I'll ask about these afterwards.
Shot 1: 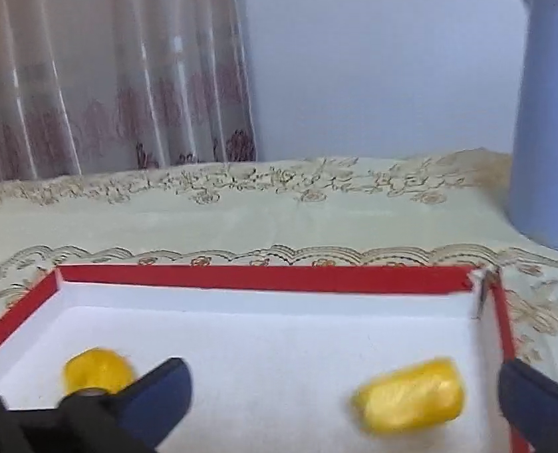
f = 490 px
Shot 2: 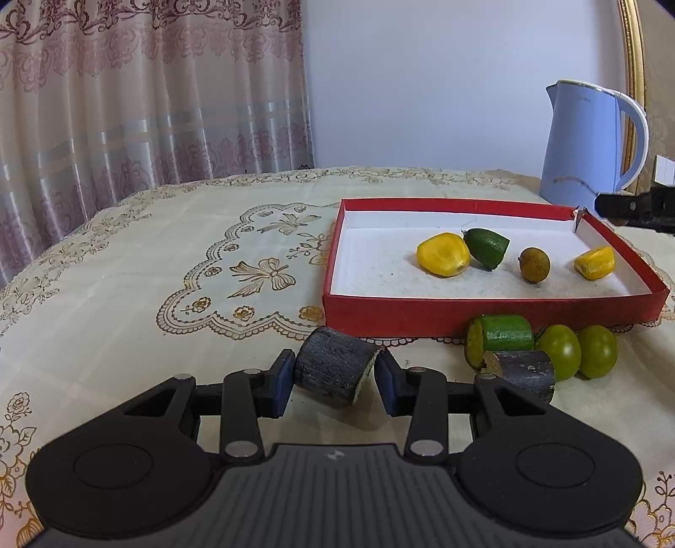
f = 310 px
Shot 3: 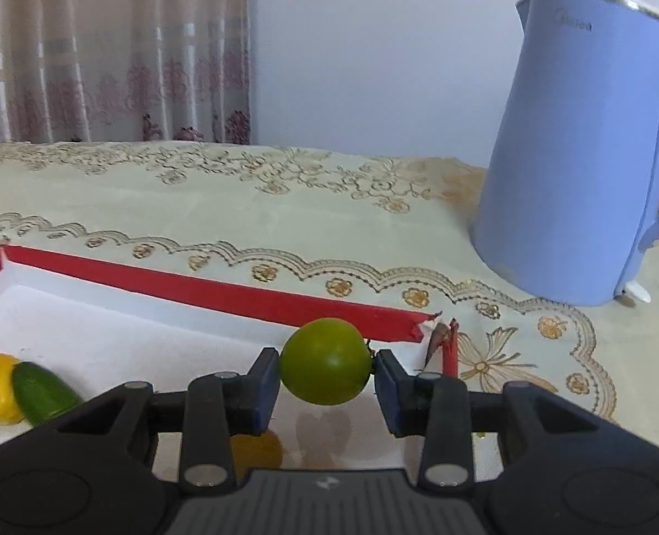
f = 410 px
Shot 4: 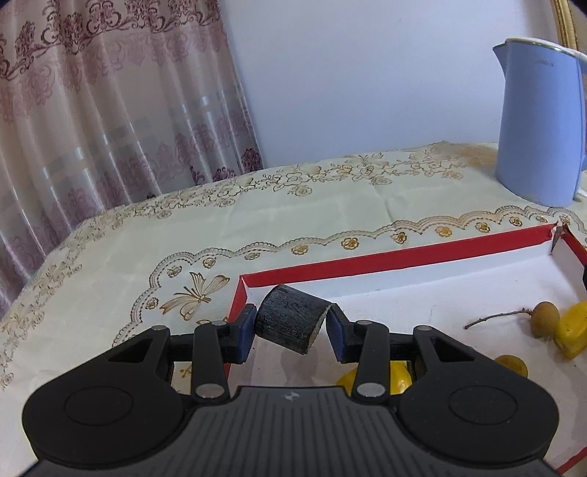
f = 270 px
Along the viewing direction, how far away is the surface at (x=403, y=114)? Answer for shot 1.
46.1 in
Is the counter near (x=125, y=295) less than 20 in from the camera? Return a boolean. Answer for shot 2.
true
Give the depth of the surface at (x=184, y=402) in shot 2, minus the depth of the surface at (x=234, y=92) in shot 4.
-38.9 in
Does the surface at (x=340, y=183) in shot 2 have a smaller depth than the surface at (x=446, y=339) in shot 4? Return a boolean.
false
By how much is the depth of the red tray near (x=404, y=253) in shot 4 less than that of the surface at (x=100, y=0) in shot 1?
32.1 in
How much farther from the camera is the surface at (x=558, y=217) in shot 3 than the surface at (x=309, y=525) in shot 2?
8.6 in
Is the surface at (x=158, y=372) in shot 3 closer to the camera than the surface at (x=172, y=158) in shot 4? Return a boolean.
true
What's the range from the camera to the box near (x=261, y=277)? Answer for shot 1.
12.7 in
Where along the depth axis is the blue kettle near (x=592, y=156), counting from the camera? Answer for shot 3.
9.0 in
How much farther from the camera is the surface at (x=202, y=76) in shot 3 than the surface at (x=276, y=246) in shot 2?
30.3 in
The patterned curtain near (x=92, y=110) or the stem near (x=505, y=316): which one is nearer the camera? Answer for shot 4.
the stem
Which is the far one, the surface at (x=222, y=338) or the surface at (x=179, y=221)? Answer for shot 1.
the surface at (x=179, y=221)
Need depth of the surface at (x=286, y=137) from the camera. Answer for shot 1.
54.5 in
